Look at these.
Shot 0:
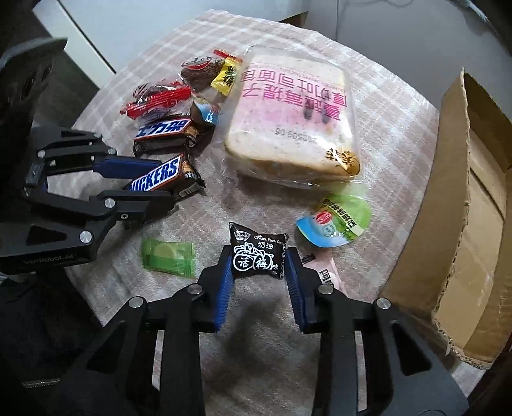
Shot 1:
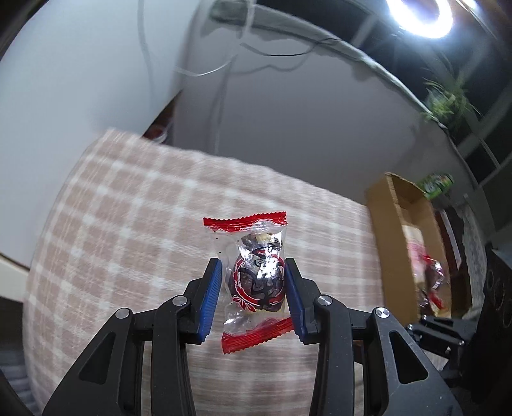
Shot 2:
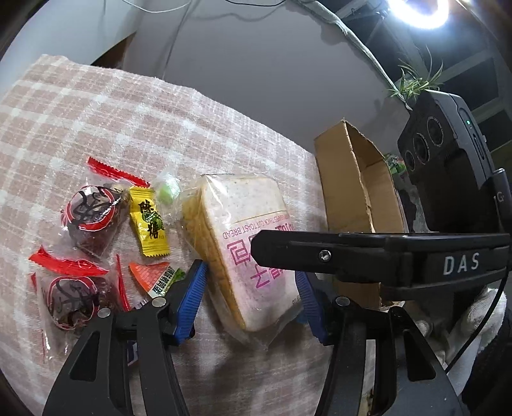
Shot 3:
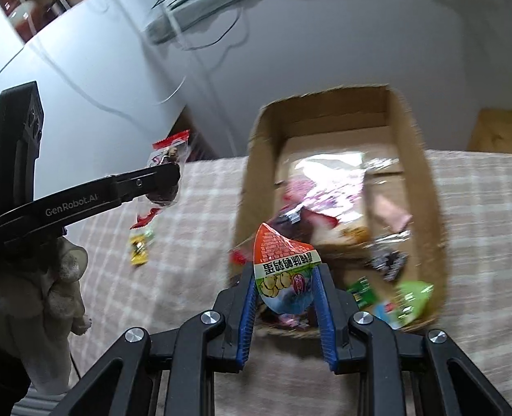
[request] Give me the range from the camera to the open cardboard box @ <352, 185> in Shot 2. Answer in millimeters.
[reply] Approx. 209 mm.
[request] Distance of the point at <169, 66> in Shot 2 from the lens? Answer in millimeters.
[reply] Approx. 450 mm.
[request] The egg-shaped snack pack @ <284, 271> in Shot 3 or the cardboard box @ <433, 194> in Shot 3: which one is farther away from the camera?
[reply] The cardboard box.
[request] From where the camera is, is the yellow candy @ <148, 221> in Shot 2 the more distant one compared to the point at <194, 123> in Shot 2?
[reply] No.
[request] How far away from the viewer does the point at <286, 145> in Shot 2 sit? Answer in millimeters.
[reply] Approx. 244 mm.
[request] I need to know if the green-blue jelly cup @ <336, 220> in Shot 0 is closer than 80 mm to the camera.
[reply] No.
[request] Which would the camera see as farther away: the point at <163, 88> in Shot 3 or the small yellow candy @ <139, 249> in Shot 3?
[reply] The point at <163, 88> in Shot 3.
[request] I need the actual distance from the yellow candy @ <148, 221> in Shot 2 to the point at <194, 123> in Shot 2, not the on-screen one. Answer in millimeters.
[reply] Approx. 109 mm.
